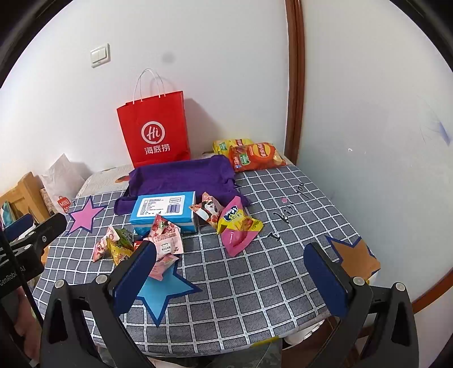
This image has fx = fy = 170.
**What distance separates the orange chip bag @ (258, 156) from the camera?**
about 58.9 centimeters

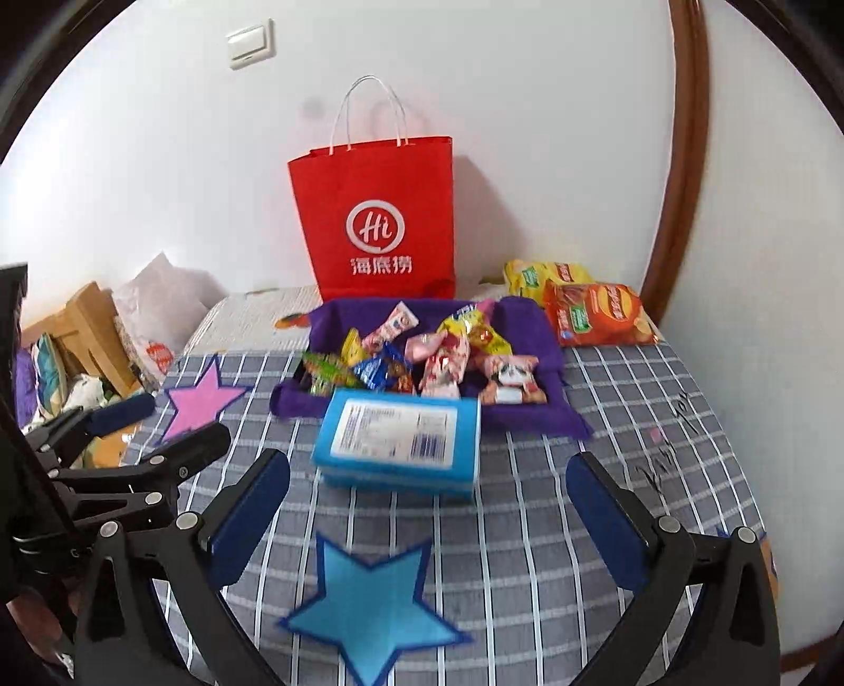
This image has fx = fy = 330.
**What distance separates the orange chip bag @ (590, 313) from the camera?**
about 44.6 centimeters

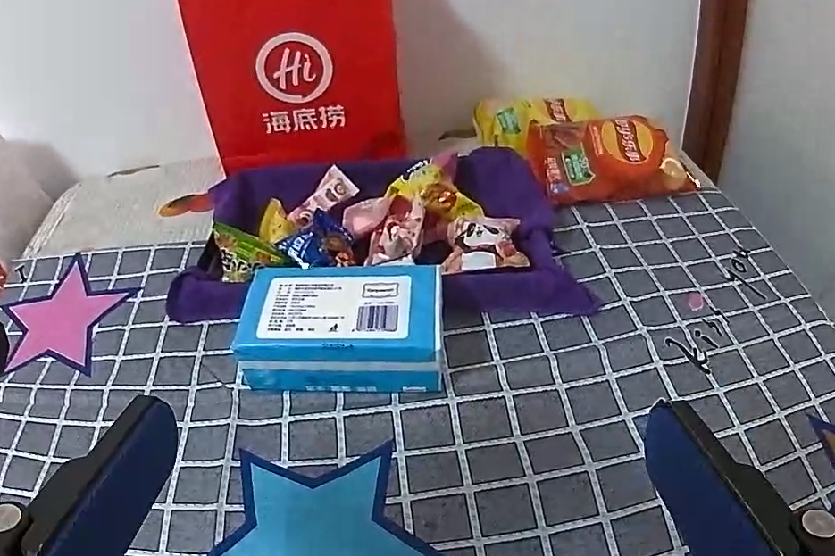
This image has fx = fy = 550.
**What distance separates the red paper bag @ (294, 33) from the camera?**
about 54.1 centimeters

